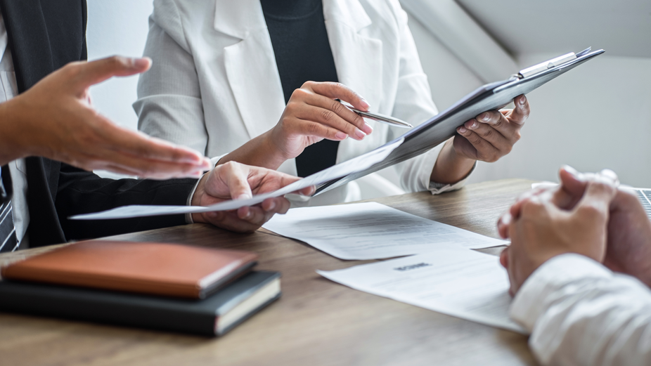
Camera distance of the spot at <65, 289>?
381 millimeters
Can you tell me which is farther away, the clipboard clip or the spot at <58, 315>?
the clipboard clip
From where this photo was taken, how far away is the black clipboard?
553 millimeters
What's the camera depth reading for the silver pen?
618 millimeters
